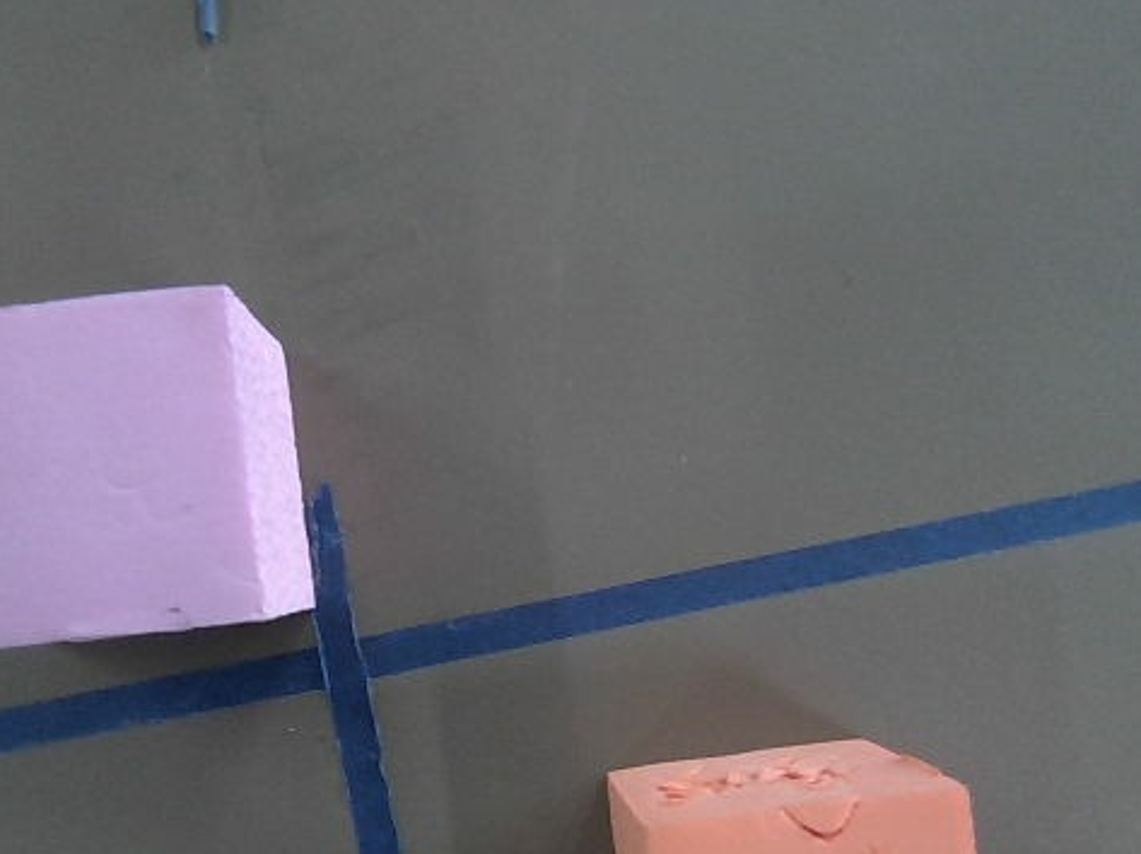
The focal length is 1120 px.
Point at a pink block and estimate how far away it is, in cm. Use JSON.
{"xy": [95, 474], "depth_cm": 19.5}
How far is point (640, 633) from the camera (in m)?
0.262
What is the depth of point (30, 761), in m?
0.252
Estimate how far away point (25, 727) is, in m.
0.252
